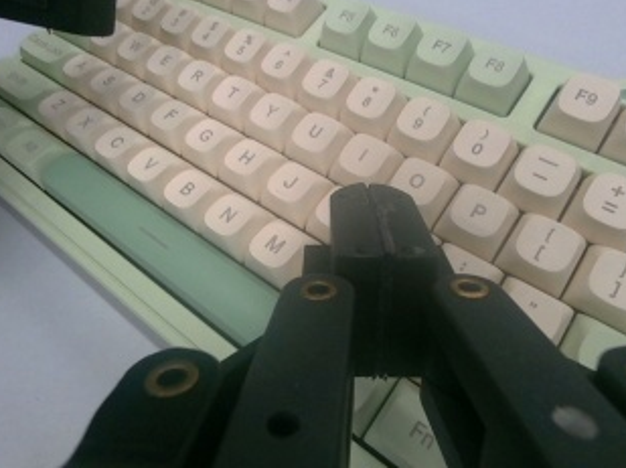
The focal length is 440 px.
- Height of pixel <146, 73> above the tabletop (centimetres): 2.7
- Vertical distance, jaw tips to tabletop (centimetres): 3.8
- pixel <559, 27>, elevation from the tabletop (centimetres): 0.0
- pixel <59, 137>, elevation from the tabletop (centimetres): 2.2
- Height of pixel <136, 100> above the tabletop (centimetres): 2.9
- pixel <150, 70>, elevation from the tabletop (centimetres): 2.9
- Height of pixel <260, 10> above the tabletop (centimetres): 3.3
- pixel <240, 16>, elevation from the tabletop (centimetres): 2.8
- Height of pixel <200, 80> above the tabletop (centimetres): 3.1
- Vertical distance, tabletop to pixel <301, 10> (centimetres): 3.5
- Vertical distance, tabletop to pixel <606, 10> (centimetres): 0.0
